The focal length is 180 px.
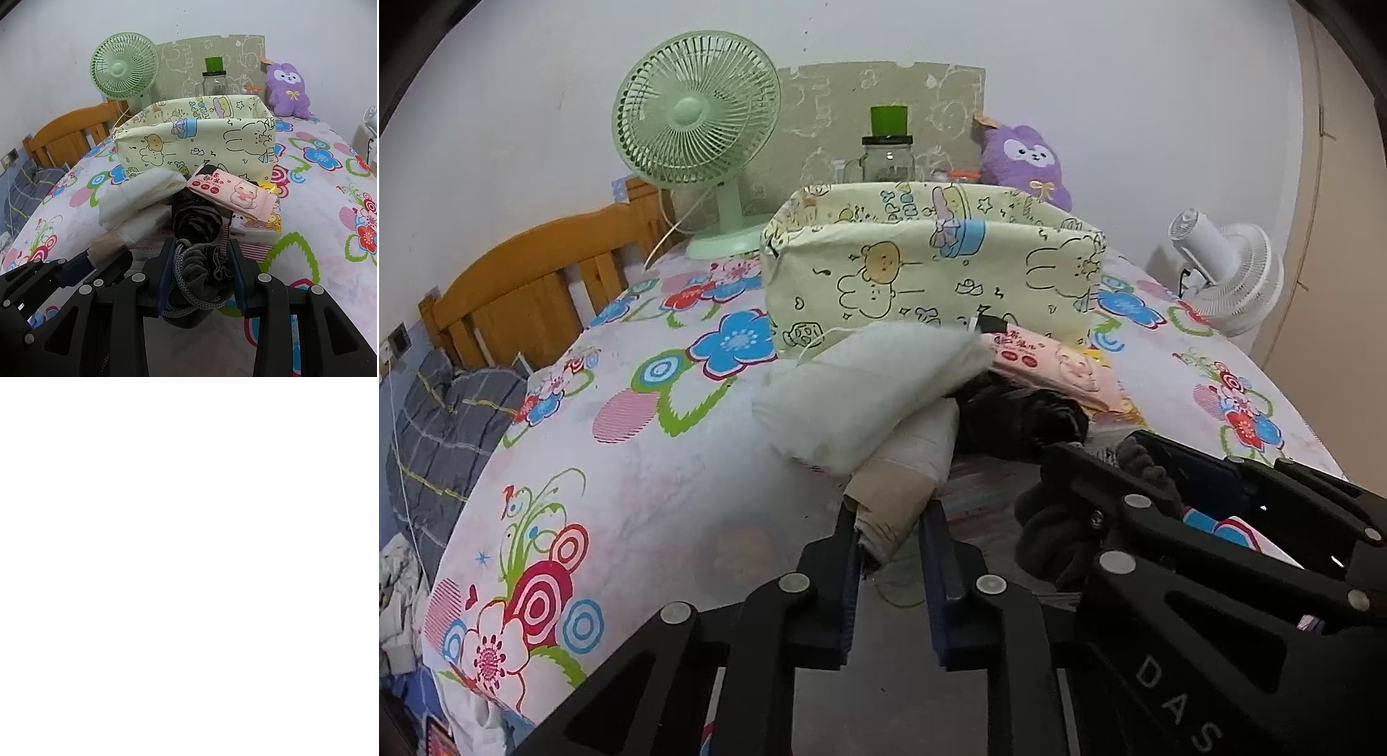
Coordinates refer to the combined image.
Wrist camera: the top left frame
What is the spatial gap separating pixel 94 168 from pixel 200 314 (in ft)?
1.246

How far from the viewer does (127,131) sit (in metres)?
0.195

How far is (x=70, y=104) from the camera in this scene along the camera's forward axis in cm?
68.2

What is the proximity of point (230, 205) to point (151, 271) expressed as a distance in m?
0.104

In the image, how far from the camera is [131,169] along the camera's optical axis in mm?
230

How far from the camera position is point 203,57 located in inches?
20.11

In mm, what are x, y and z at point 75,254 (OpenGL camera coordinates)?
(-150, -83, -188)

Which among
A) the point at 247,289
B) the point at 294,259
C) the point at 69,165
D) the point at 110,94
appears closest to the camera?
the point at 247,289

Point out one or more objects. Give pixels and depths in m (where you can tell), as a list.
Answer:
- yellow tissue pack [260,223]: 0.152 m
- purple plush [288,87]: 0.412 m
- pink wipes pack [231,194]: 0.170 m
- cartoon-print fabric basket [196,142]: 0.191 m
- dark grey mesh pouf [202,261]
- rolled beige-and-white cloth [133,229]: 0.146 m

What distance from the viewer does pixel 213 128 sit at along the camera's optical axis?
17.4cm

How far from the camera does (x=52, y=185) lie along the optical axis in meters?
0.738

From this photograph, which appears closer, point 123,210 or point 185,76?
point 123,210

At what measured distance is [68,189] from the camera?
32.3 cm

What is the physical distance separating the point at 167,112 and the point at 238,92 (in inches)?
15.47

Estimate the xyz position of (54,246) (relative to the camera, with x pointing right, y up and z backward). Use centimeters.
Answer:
(-20.7, -8.2, -20.4)

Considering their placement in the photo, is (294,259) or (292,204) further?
(292,204)

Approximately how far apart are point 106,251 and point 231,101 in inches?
11.48

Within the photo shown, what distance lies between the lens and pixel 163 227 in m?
0.169
